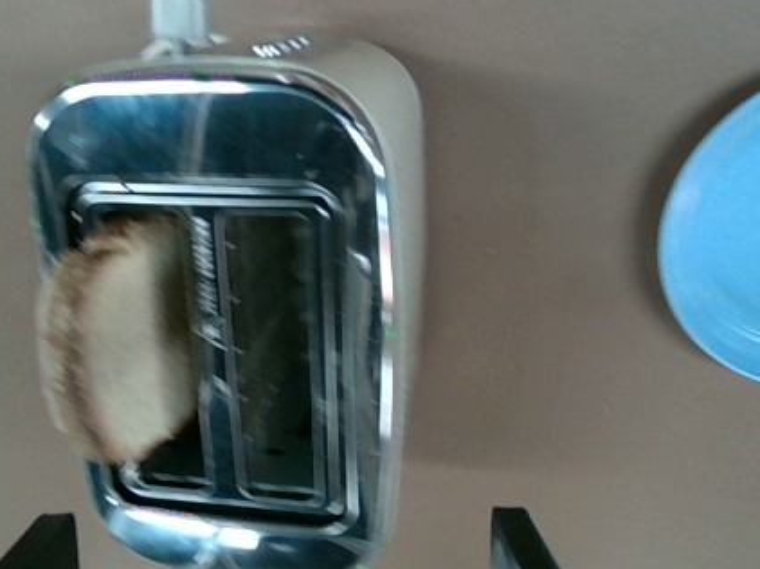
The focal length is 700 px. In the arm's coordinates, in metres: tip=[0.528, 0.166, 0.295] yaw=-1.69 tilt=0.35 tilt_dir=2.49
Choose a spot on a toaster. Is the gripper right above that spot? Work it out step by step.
Toaster: pixel (398, 274)
Where the gripper would land: (363, 302)
Error right in the image ~ 0.013 m
Error up in the image ~ 0.009 m
Image right, in the arm's axes = (cos(yaw), sin(yaw)) = (cos(-1.69), sin(-1.69)) = (-0.119, -0.993)
Image up, in the arm's axes = (-sin(yaw), cos(yaw)) = (0.993, -0.119)
Move = error right * image right + error up * image up = 0.013 * (-0.119, -0.993) + 0.009 * (0.993, -0.119) = (0.007, -0.014) m
Goal = tip + move = (0.528, 0.166) + (0.007, -0.014) = (0.535, 0.152) m
Length of the move = sqrt(0.007**2 + (-0.014)**2) = 0.016 m
Lined up (within 0.02 m)? 0.016 < 0.02, so yes
